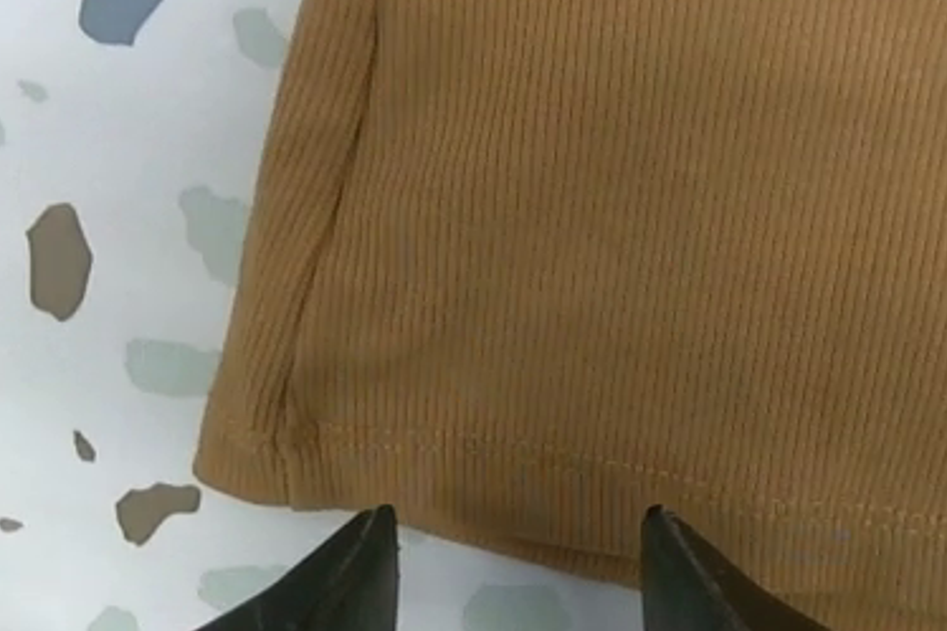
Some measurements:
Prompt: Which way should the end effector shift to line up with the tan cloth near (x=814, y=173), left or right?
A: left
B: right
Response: B

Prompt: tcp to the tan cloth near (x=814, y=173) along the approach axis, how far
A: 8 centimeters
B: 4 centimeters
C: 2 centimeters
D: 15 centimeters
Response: B

